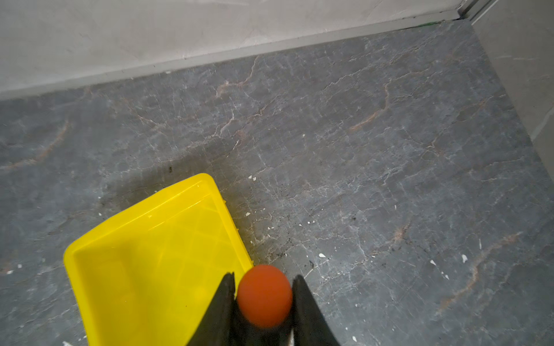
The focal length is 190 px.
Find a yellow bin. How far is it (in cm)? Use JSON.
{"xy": [147, 267], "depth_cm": 27.0}
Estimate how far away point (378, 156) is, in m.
0.32
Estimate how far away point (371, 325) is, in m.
0.26
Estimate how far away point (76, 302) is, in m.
0.27
